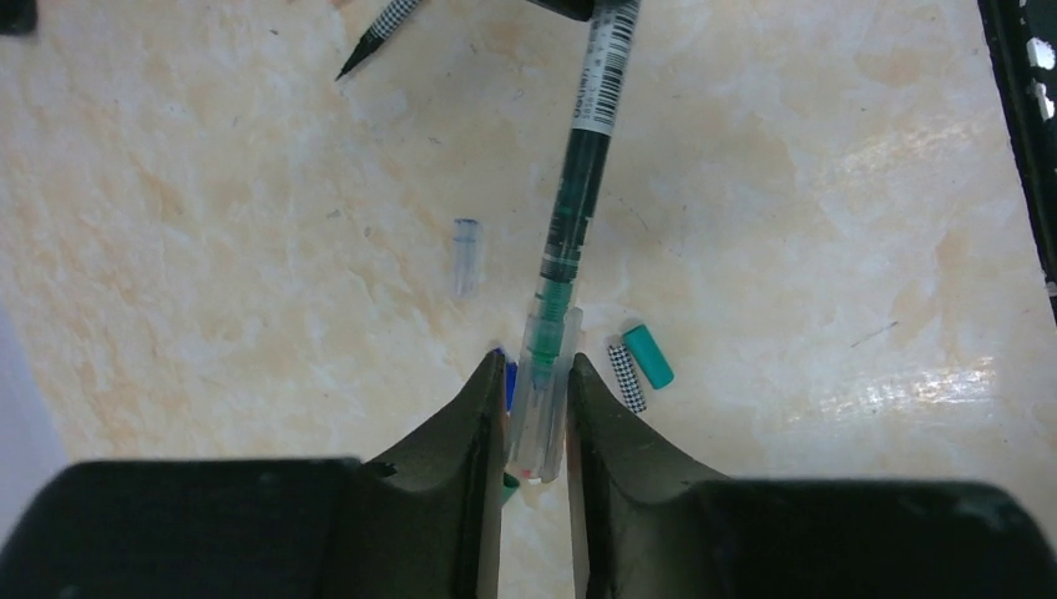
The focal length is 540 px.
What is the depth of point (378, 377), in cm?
33.1
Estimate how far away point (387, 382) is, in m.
0.329
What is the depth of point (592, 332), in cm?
27.4
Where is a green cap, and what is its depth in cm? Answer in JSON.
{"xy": [640, 342], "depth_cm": 25.7}
